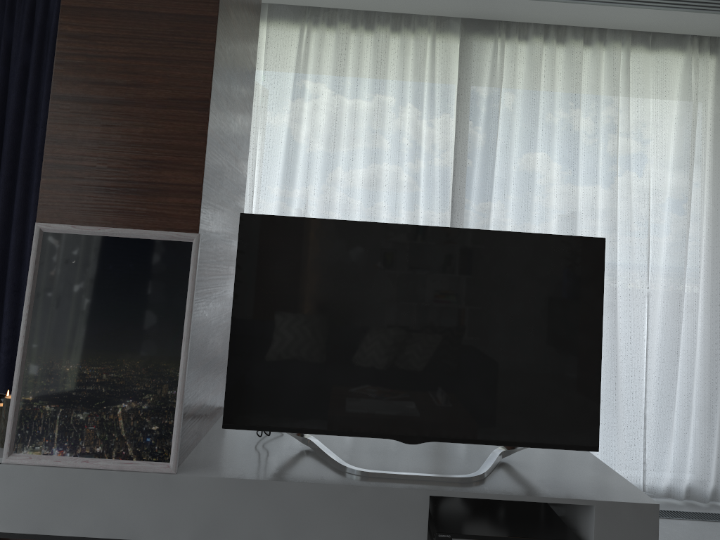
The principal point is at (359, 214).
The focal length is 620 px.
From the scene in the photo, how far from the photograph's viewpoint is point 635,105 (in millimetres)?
3516

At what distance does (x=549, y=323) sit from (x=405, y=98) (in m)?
1.80

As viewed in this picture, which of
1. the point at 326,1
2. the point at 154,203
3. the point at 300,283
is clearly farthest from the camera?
the point at 326,1

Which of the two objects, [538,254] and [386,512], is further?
[538,254]

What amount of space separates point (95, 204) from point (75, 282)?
0.24 meters

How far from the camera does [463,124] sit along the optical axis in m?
3.47

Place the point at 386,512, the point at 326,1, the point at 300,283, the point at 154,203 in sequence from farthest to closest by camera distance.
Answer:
the point at 326,1 > the point at 300,283 > the point at 154,203 > the point at 386,512

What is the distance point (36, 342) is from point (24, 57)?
2.14 meters

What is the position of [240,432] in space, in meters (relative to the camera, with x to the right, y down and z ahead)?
(-0.44, 0.80, 2.29)

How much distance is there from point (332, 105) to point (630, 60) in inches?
67.6

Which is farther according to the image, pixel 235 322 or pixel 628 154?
pixel 628 154

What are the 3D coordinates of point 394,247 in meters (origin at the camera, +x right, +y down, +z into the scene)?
(0.12, 0.11, 2.07)

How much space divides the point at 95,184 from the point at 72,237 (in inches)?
6.8

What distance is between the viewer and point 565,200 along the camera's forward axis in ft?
11.3

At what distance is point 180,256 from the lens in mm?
1896

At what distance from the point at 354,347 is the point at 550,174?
1.90 meters

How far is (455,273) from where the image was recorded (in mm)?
2070

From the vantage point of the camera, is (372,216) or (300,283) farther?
(372,216)

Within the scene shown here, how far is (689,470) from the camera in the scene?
337 centimetres

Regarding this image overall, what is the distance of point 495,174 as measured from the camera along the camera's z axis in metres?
3.49

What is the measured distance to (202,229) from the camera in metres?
1.95

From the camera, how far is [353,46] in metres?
3.55

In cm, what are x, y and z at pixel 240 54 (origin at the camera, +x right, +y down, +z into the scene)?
(-46, -61, 238)
